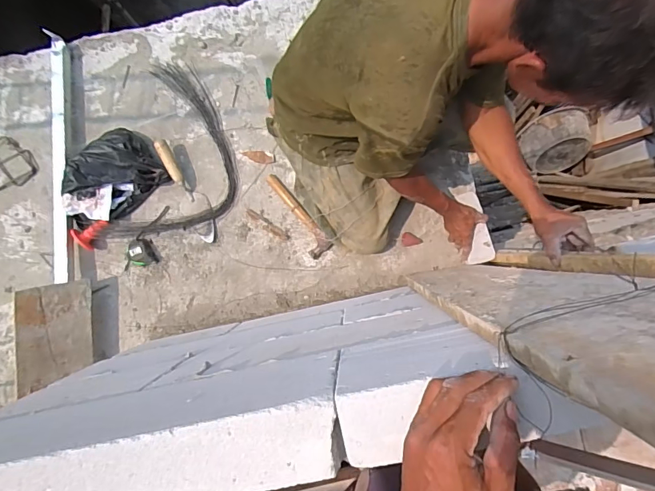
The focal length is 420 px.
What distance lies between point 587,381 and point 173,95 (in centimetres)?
129.4

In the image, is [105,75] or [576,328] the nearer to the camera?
[576,328]

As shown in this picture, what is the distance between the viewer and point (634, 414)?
21.2cm

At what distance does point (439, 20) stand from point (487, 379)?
1.656 ft

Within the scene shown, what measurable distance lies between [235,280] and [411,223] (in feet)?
1.767

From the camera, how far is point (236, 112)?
1256 millimetres

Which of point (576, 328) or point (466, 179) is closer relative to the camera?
point (576, 328)

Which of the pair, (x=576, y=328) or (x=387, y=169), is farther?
(x=387, y=169)

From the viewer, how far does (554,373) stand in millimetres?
297

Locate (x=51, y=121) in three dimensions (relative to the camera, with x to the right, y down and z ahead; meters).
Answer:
(-0.802, -0.361, 1.228)

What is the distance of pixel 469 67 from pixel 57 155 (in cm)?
114.2

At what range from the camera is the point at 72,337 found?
113.2cm

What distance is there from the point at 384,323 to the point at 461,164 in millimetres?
687

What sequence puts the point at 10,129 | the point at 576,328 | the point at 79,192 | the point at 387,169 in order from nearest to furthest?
the point at 576,328 < the point at 387,169 < the point at 79,192 < the point at 10,129

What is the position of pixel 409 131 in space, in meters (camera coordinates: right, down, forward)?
(0.132, -0.183, 0.679)

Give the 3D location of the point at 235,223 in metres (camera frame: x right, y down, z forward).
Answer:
(-0.272, -0.065, 1.248)

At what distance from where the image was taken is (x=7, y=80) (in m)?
1.287

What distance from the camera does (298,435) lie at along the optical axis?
392 millimetres

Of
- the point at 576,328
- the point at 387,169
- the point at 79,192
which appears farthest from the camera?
the point at 79,192

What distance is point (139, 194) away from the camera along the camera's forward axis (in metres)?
1.224

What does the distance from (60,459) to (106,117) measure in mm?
1123

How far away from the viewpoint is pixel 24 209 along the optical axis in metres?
1.270

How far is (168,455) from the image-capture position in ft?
1.305
